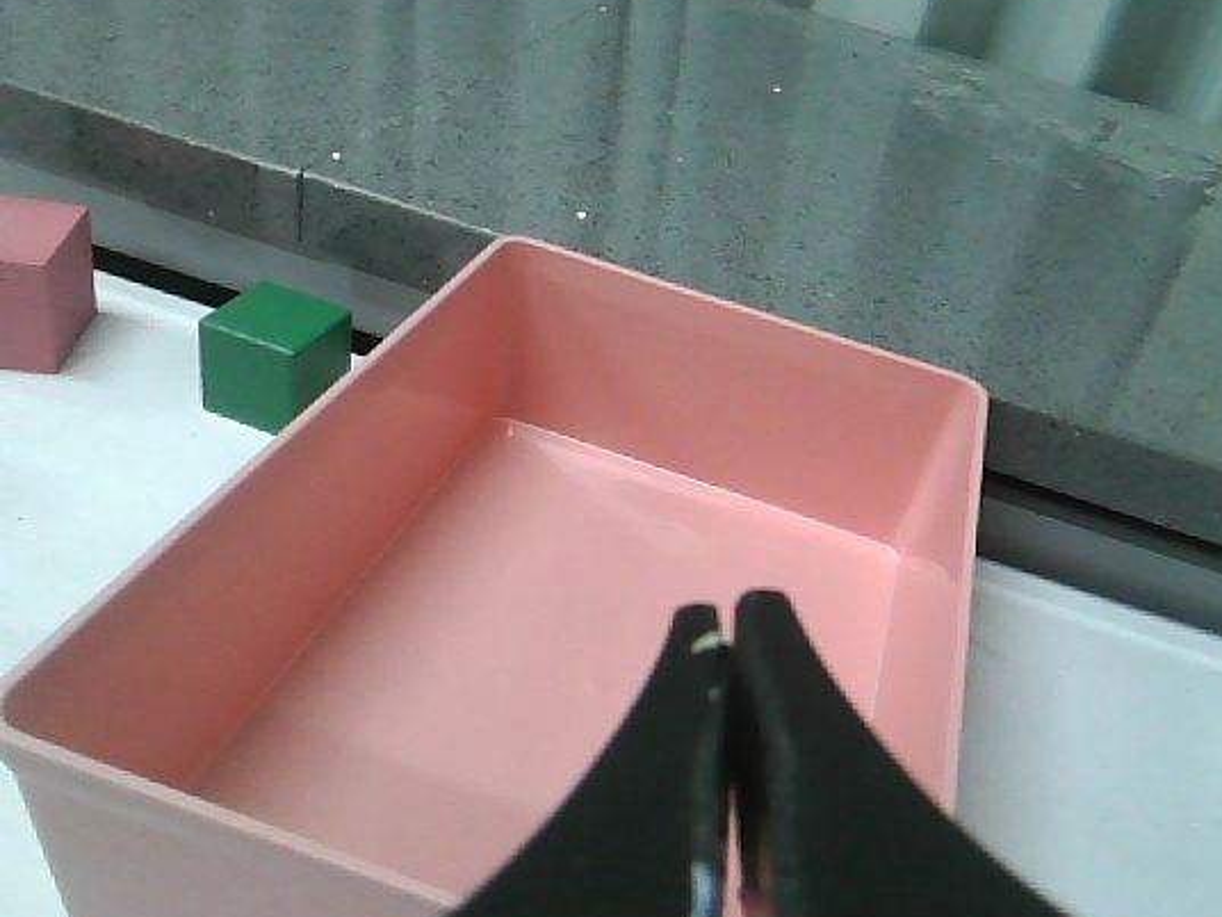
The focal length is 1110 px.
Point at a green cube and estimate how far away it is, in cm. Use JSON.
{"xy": [277, 345], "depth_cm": 50.3}
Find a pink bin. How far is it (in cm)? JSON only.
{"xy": [347, 687], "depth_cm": 41.1}
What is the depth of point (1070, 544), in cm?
55.0
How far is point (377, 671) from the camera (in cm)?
42.0
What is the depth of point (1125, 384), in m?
0.553
